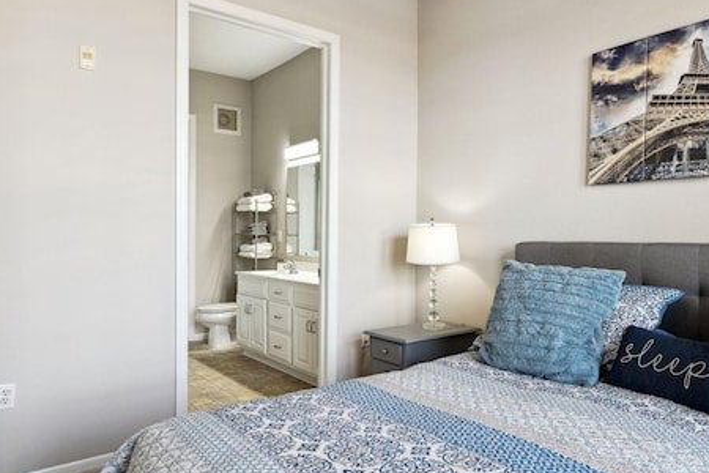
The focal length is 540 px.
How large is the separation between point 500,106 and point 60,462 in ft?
9.34

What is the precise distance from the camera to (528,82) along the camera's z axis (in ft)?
9.57

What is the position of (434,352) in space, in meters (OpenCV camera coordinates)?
(0.45, 0.65, 2.98)

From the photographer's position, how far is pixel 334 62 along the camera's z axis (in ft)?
10.9

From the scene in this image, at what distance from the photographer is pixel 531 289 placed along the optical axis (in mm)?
2138

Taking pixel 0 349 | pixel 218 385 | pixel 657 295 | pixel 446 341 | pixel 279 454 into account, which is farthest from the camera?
pixel 218 385

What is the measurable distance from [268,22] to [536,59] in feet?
4.89

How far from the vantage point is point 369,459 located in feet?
4.15

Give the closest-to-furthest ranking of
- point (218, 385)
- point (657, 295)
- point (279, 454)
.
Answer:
point (279, 454) → point (657, 295) → point (218, 385)

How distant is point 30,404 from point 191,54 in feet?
11.1

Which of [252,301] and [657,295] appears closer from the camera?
[657,295]

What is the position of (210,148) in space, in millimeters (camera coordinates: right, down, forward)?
(-1408, -861, 5467)

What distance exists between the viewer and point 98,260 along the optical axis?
260cm

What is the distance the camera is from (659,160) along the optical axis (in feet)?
7.55

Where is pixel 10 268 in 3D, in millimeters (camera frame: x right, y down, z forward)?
(-1449, 138, 2406)

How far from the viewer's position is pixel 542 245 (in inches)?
108

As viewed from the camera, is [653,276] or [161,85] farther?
[161,85]

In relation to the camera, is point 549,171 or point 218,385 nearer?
point 549,171

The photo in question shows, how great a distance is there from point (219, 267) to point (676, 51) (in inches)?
176

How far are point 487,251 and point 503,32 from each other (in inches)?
50.2

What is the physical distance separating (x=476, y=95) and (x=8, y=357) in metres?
2.72

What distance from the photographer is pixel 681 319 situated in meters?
2.07

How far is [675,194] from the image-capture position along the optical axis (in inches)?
88.8
